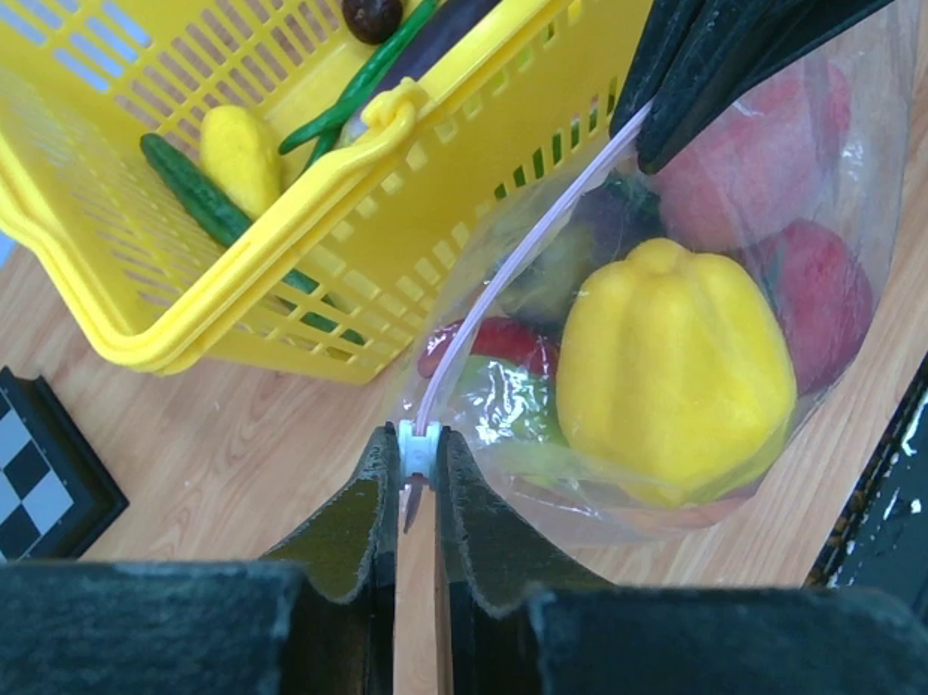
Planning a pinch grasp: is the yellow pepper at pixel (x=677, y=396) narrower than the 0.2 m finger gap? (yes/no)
yes

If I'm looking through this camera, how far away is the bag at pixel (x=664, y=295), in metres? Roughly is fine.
about 0.20 m

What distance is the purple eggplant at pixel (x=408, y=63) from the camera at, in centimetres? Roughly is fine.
about 48 cm

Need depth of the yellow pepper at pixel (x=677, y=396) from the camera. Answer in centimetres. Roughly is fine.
about 20 cm

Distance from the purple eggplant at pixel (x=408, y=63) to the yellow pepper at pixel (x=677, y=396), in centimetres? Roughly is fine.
about 38 cm

